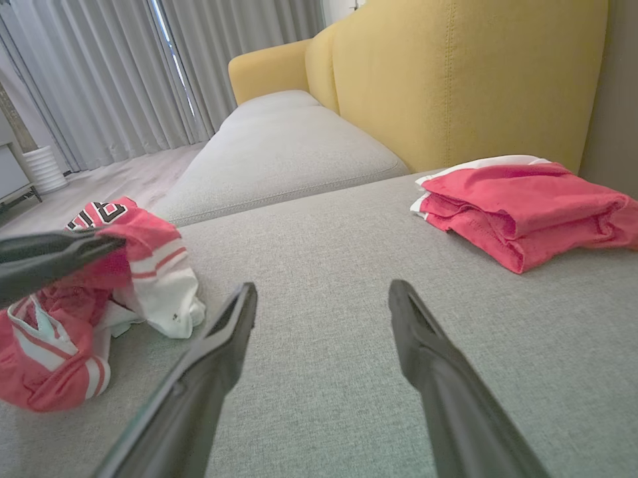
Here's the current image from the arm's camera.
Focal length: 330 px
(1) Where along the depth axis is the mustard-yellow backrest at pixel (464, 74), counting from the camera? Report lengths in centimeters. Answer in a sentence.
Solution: It's about 54.2 cm away.
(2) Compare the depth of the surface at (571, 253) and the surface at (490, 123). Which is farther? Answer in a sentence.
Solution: The more distant is the surface at (490, 123).
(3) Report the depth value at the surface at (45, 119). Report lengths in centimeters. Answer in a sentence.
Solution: I'd estimate 325.0 cm.
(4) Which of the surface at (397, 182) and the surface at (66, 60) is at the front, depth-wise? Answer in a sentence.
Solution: The surface at (397, 182) is in front.
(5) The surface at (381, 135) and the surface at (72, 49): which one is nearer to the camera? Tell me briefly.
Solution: Should be the surface at (381, 135).
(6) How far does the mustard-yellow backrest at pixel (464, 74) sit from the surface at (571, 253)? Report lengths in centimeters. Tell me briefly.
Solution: Around 39.9 cm.
